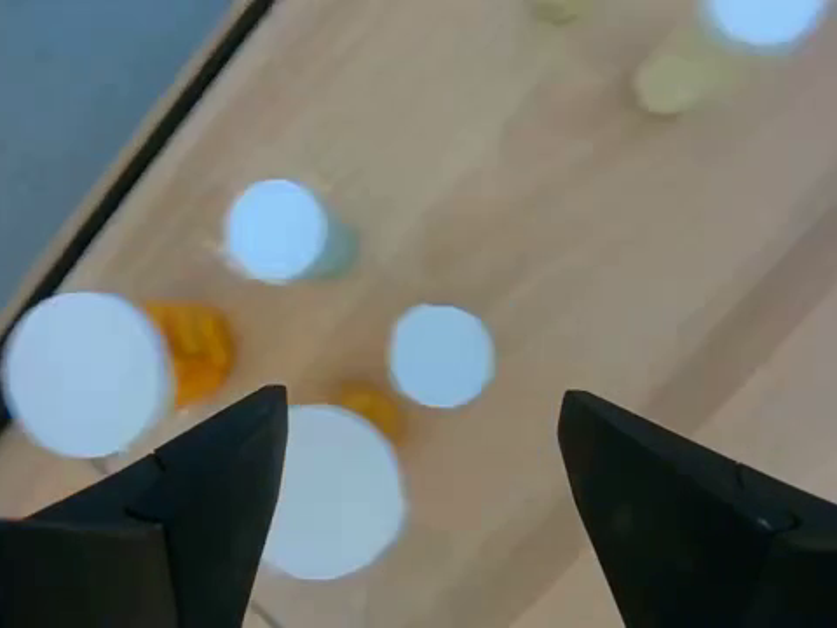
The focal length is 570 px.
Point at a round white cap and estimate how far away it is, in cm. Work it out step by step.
Location: (84, 360)
Edges: (29, 310), (141, 435)
Size in pixels = √((141 − 29)² + (435 − 310)²) = 168 px
Physical size ≈ 4.5 cm
Distance = focal length × physical size / size in pixels = 570 × 4.5 / 168 = 15.3 cm
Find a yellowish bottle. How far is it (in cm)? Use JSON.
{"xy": [740, 34], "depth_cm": 13.2}
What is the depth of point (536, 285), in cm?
20.0
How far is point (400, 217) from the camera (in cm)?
20.4
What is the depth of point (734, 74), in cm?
18.8
